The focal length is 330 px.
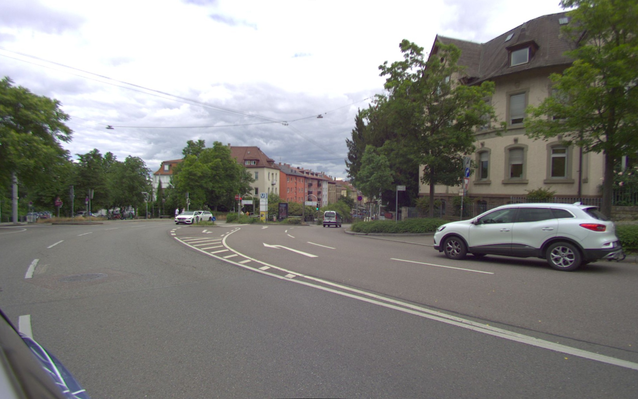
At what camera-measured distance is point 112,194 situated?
1774 inches

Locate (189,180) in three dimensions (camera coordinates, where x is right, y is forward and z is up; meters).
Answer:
(-18.68, 49.87, 2.67)

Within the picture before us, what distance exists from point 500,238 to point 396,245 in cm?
733

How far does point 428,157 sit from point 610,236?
45.7 feet

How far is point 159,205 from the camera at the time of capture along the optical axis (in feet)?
224

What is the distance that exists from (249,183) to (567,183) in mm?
52480

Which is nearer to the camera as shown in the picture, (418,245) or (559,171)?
(418,245)

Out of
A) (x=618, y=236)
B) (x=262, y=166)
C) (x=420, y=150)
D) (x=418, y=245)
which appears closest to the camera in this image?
(x=618, y=236)

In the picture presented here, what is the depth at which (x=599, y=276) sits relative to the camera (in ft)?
23.8

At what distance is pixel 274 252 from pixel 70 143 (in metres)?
24.7

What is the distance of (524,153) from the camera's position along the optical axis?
22.1m

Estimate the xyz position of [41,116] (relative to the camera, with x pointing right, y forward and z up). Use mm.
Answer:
(-19753, 24039, 5777)

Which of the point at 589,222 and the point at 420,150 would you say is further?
the point at 420,150

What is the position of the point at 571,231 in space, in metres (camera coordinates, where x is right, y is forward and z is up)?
(5.92, 7.63, -0.74)

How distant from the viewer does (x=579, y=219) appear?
25.0ft

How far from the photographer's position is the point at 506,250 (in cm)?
860

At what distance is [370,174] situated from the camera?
24.9 m

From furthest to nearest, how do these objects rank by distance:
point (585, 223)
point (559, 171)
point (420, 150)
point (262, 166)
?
point (262, 166)
point (559, 171)
point (420, 150)
point (585, 223)

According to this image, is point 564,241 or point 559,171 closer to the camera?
point 564,241

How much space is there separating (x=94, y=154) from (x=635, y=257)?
168ft

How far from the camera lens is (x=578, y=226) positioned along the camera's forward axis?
24.8 ft

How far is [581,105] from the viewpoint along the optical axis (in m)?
12.0

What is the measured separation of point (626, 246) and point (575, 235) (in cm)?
86
